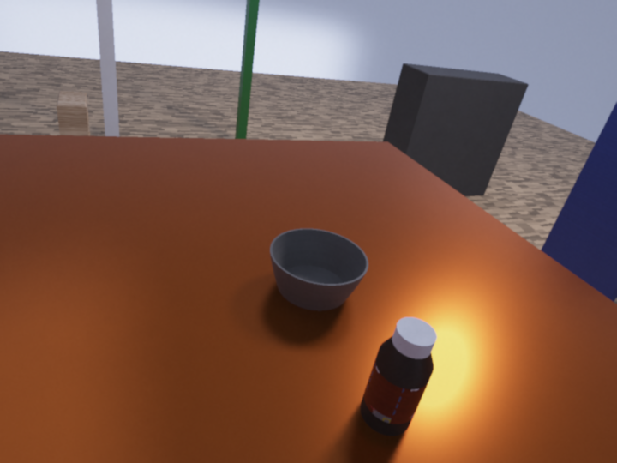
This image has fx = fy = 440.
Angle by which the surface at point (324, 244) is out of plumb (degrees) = 16
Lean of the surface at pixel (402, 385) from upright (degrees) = 0
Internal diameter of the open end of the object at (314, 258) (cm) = 10.4
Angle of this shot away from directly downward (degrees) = 60
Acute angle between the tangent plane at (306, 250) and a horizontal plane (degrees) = 71
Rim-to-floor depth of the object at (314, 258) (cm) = 4.3
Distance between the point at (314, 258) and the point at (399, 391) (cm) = 23.3
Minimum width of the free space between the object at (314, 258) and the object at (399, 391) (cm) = 9.5
